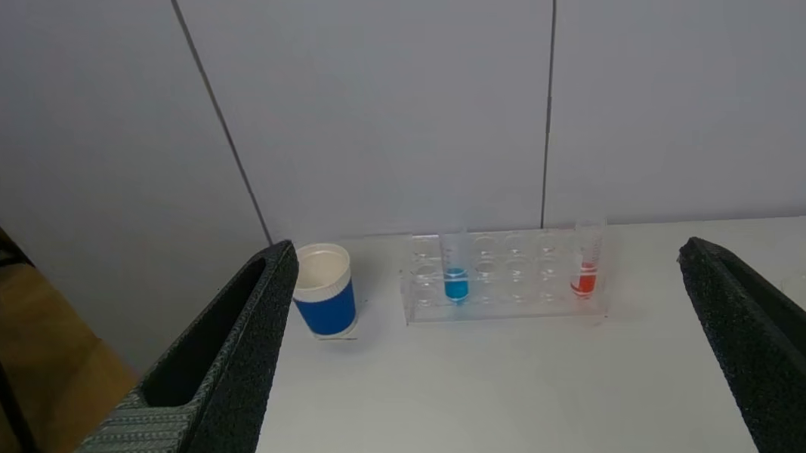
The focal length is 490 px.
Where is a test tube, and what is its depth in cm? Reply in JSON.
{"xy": [452, 238], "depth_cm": 59.1}
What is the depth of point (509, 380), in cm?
51.6
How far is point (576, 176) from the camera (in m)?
0.661
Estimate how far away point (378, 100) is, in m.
0.591
